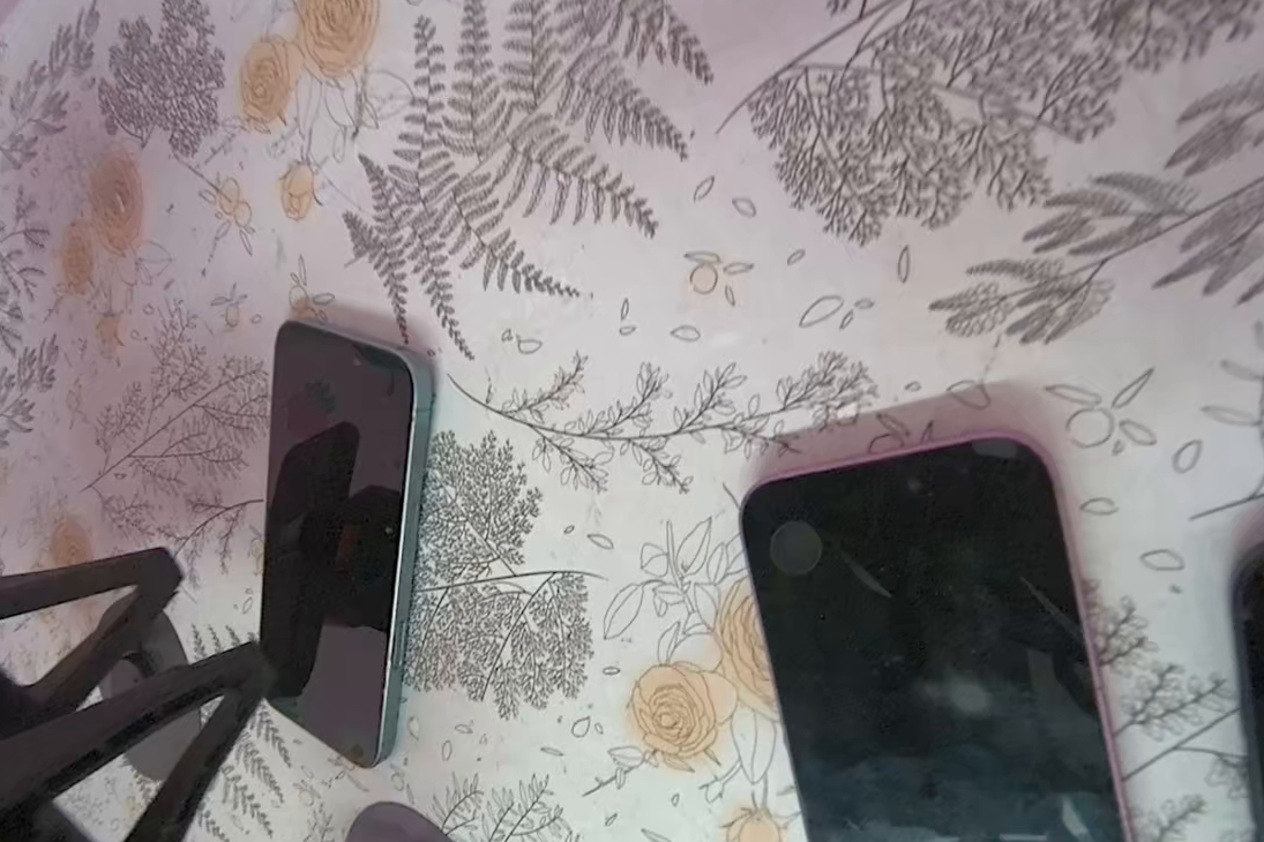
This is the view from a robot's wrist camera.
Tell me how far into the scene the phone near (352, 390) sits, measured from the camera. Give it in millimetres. 265 mm
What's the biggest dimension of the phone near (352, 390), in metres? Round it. 0.15 m
